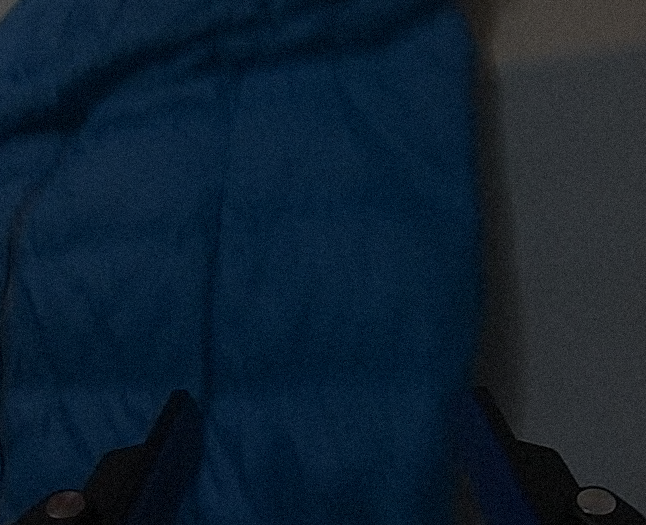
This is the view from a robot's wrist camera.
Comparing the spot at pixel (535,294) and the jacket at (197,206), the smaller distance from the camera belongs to the spot at pixel (535,294).
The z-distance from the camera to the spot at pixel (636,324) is 17 cm.
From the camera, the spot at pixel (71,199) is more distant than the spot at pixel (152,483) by 18 cm.
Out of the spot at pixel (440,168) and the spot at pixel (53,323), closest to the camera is the spot at pixel (440,168).
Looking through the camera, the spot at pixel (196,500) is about 18 cm away.
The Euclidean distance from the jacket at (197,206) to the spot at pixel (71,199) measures 9 cm.
